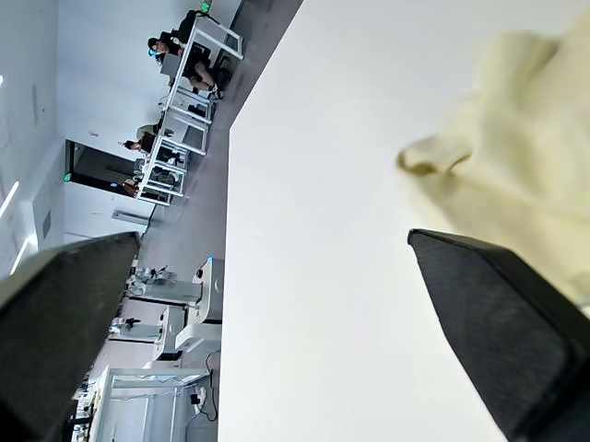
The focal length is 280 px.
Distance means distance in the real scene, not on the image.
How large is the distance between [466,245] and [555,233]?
0.119m

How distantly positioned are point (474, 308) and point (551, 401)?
0.072 ft

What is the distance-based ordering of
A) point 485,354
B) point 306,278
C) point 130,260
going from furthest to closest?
point 306,278
point 130,260
point 485,354

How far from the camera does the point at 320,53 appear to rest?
45.2 centimetres

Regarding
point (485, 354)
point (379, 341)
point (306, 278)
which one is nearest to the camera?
point (485, 354)

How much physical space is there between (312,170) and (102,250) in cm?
31.9

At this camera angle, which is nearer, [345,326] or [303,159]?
[345,326]

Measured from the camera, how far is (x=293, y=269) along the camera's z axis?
360 millimetres

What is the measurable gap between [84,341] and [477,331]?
0.095 metres

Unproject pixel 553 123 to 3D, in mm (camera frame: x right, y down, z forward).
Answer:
(143, -60, 152)

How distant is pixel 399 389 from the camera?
19.9 centimetres

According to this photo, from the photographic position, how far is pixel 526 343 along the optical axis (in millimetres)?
51

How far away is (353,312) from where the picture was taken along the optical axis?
255 millimetres

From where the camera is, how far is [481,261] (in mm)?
62

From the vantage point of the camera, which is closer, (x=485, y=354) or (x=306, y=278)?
(x=485, y=354)

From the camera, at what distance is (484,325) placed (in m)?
0.062

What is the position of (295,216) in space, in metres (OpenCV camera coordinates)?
(0.002, -0.023, 0.386)

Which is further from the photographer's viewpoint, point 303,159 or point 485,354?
point 303,159

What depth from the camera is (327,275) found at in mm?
299

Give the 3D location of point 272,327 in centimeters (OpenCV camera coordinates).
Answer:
(-2.8, 12.4, 36.8)

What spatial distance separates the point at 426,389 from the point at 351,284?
10.5 centimetres

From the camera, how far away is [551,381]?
0.046 meters

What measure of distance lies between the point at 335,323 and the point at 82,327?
0.766 feet
